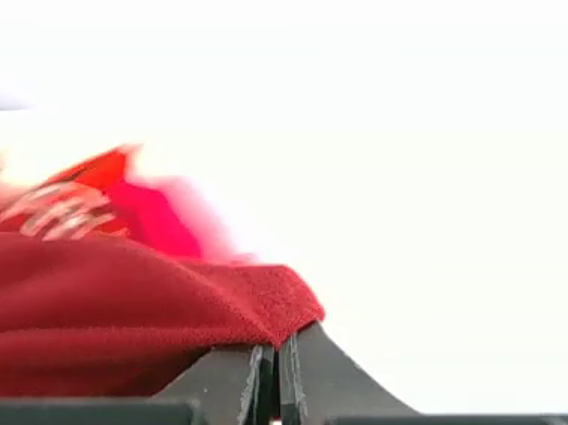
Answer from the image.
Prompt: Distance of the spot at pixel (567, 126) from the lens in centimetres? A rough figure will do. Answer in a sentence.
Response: I'd estimate 48 cm.

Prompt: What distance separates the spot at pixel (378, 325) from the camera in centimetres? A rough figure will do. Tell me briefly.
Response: Close to 65 cm.

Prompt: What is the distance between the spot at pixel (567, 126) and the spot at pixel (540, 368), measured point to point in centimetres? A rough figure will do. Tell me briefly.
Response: Straight line: 33 cm.

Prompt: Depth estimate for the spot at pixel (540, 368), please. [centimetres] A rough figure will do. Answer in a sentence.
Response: Its depth is about 68 cm.

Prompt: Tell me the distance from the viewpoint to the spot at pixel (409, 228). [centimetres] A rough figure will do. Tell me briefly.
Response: 56 cm.

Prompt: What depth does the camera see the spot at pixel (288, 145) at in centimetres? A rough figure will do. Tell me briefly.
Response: 51 cm from the camera.

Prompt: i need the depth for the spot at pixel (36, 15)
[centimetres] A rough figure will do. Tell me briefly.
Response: Maybe 45 cm.

